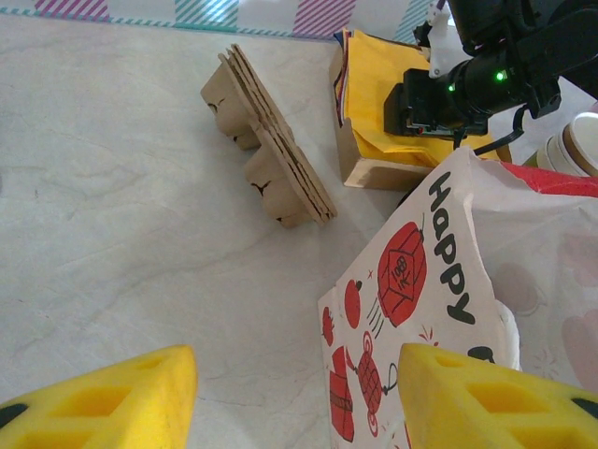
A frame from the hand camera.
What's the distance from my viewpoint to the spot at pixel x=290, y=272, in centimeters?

38.9 cm

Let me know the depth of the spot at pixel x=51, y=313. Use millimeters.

322 mm

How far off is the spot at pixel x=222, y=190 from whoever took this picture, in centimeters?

41.4 cm

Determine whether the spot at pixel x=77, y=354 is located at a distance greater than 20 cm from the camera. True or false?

true

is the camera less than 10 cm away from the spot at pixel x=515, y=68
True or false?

false

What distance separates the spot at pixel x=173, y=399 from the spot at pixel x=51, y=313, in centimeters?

31.2 cm

